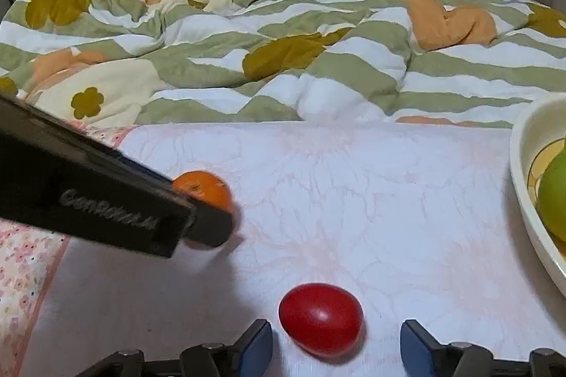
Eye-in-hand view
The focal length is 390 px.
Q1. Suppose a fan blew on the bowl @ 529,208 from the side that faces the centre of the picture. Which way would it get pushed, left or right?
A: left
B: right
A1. B

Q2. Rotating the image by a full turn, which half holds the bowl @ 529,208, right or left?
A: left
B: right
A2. B

